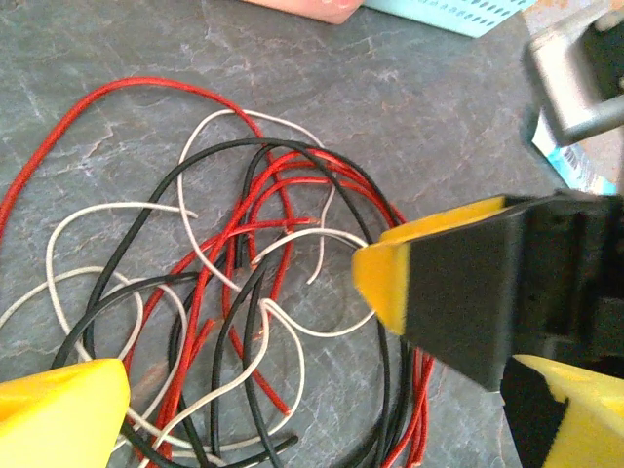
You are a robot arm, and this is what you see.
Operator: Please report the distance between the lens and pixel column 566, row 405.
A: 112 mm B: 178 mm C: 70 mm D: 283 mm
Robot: C: 70 mm
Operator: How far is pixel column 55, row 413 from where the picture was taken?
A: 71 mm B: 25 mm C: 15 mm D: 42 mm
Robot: A: 71 mm
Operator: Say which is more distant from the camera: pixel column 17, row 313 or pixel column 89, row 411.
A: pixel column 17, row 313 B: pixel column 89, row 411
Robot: A: pixel column 17, row 313
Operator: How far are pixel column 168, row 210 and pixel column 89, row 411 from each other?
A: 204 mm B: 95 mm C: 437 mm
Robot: B: 95 mm
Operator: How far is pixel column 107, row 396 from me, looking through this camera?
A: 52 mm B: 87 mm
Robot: B: 87 mm
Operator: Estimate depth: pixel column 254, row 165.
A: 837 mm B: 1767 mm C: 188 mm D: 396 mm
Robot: C: 188 mm
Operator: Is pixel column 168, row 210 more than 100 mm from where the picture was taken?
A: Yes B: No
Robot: A: Yes
